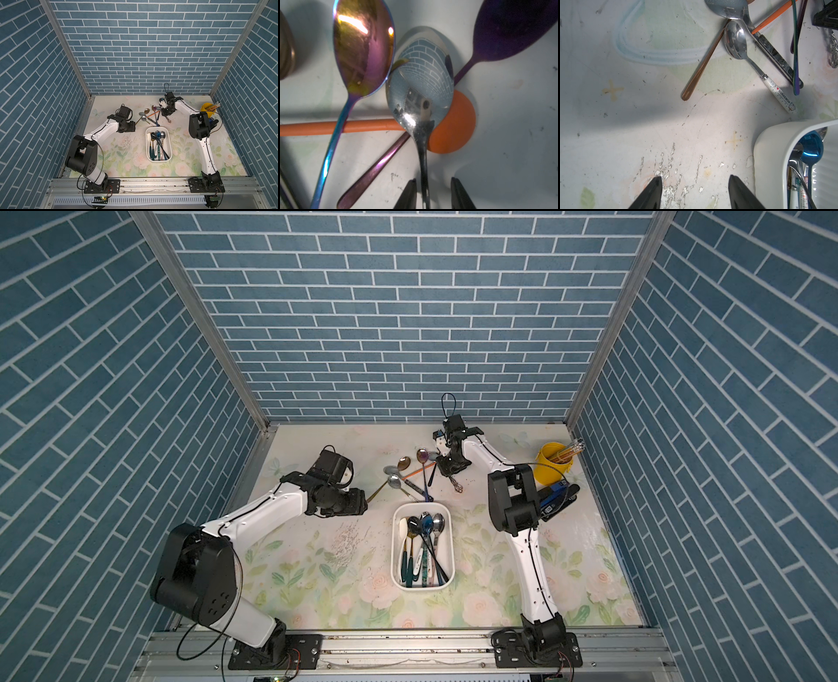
How far away along the pointing direction is the dark purple metal spoon near <519, 28> from the gripper fingertips in cm?
Answer: 2.6 cm
How far away along the pointing direction is the orange plastic spoon near <452, 123> from the gripper fingertips in cm?
Answer: 1.1 cm
How far away along the pointing direction is the silver metal spoon near <420, 91> from the gripper fingertips in cm?
Answer: 1.2 cm
How far away along the pointing direction is the iridescent rainbow metal spoon near <363, 47> from the gripper fingertips in cm?
Answer: 1.9 cm
Tell me whether the iridescent rainbow metal spoon near <363, 47> is left or right of the end effector.
Answer: left
Estimate the sideways and vertical offset of the orange plastic spoon near <452, 123> from the gripper's line of sight. (Unit: cm)
Answer: 1.6 cm to the right, then 4.2 cm up
